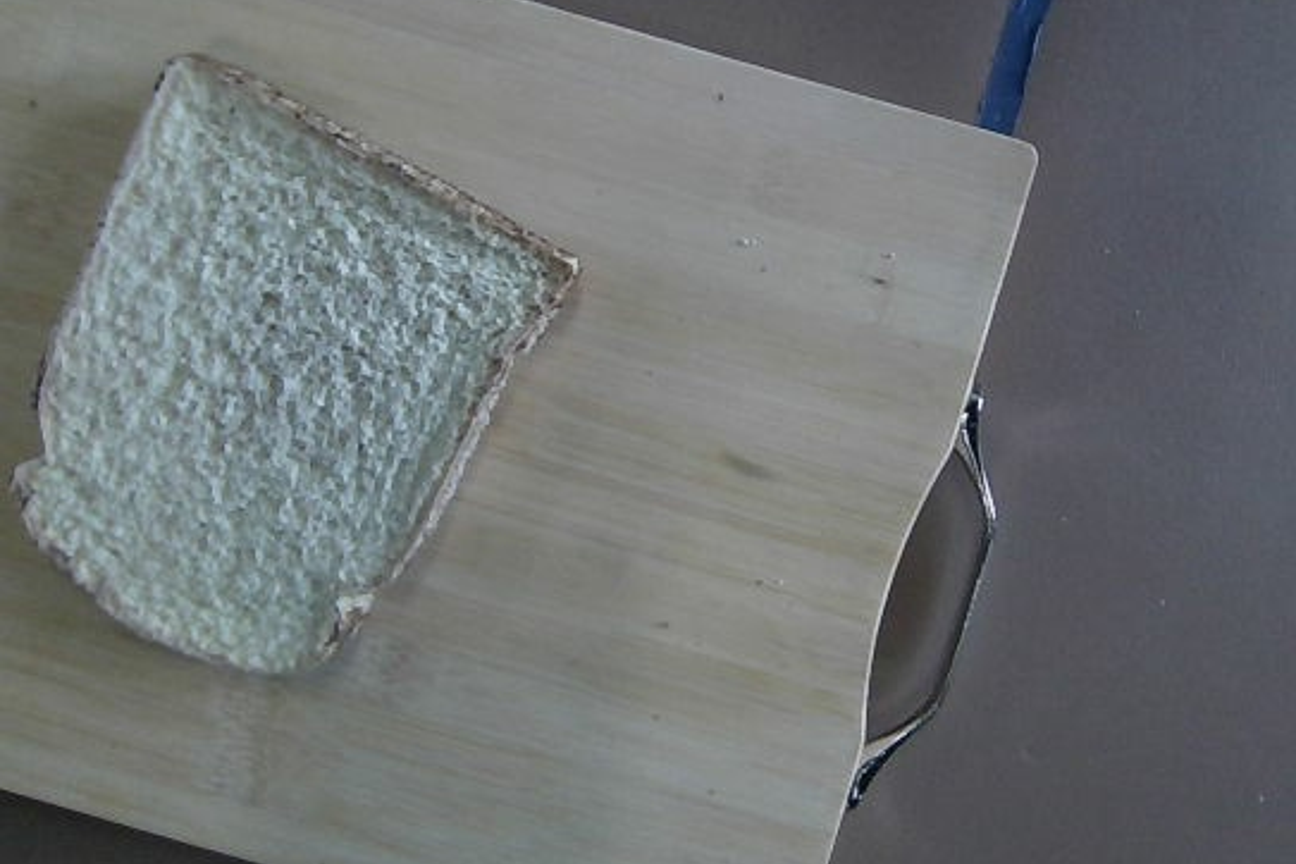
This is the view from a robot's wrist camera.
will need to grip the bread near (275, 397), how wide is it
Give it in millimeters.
Around 108 mm across.
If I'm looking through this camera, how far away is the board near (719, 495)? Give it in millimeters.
About 287 mm.
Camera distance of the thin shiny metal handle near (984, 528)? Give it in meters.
It's 0.299 m away.
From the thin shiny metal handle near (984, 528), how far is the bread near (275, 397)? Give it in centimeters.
Best guess: 18.9 cm.
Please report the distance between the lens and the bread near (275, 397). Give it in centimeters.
28.2 cm.
